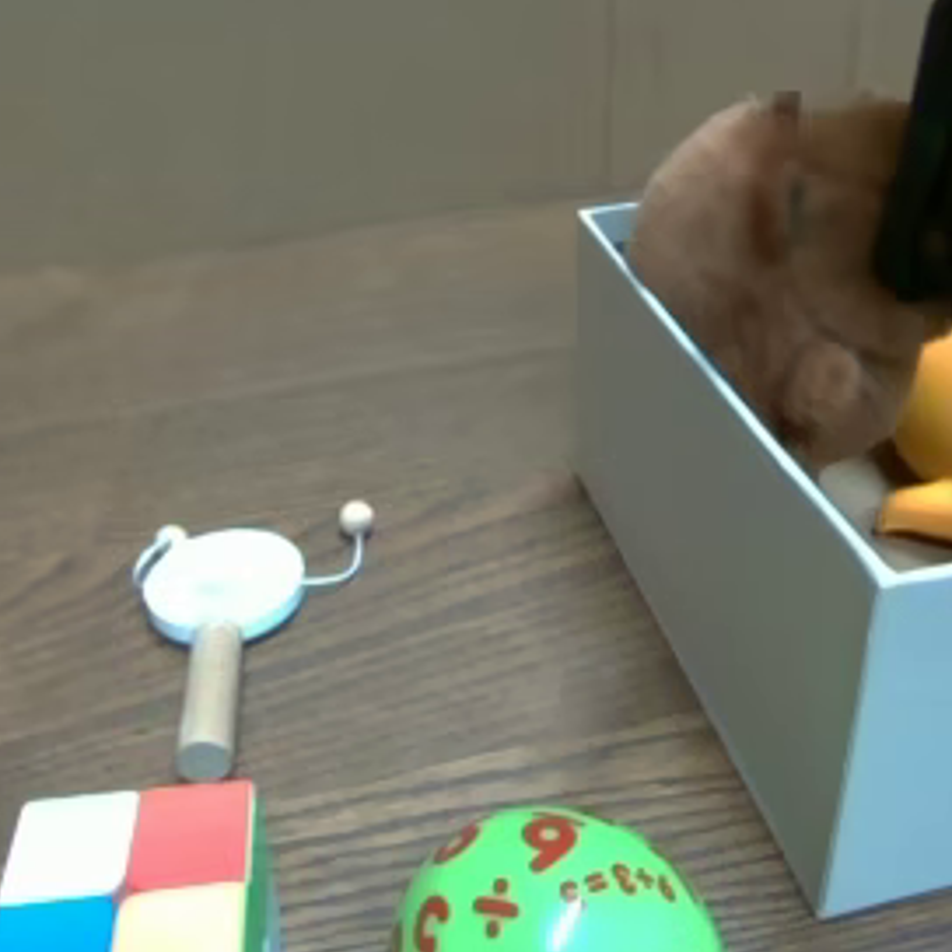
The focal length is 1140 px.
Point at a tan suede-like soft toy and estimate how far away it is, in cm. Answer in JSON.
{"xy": [764, 201], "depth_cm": 30.0}
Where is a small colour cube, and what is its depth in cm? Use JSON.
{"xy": [134, 894], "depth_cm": 22.1}
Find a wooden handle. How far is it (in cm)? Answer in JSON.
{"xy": [211, 684], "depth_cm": 31.5}
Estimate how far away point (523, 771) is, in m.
0.30
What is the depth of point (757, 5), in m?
0.60
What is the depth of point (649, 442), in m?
0.33
